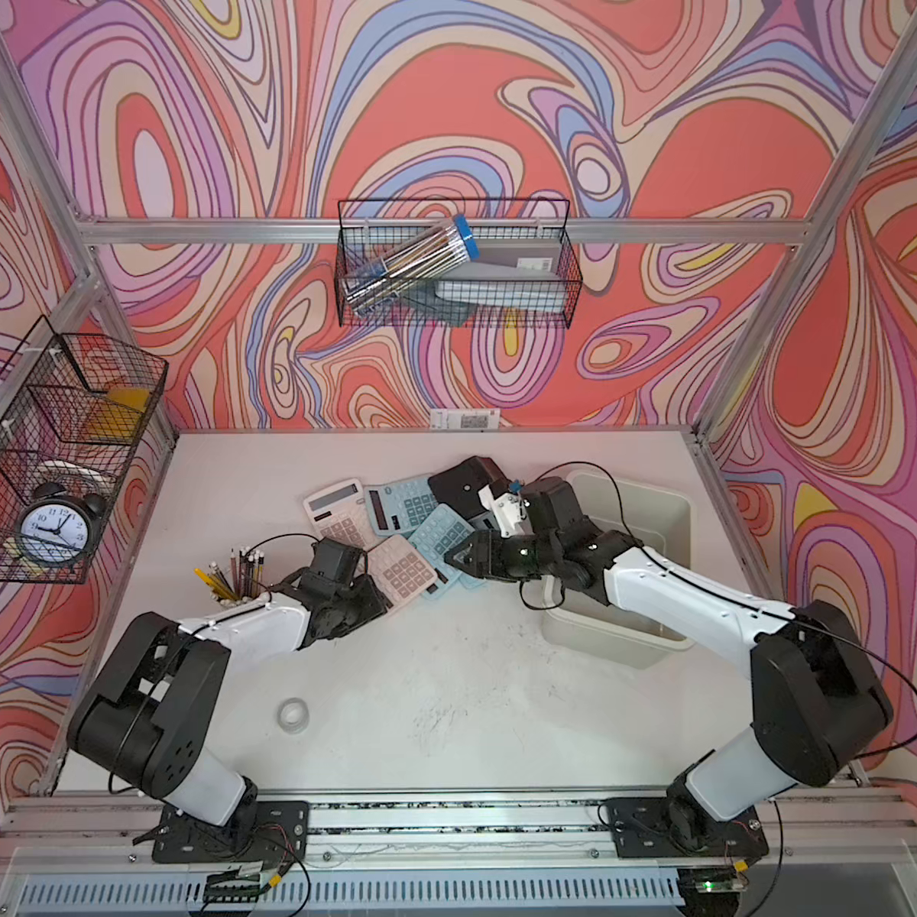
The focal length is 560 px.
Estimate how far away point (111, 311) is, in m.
1.001
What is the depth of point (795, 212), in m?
0.909
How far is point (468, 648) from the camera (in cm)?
91.7
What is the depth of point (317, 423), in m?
1.252
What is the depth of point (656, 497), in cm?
92.3
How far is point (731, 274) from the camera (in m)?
0.999
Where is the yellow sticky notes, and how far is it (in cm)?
(117, 420), 80.4 cm
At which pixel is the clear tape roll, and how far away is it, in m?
(292, 716), 0.845 m
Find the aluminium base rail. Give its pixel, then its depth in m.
(512, 855), 0.741 m
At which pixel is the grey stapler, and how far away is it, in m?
(490, 286), 0.895 m
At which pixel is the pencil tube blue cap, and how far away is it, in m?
(451, 247), 0.791 m
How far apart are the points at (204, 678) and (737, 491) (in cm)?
110.4
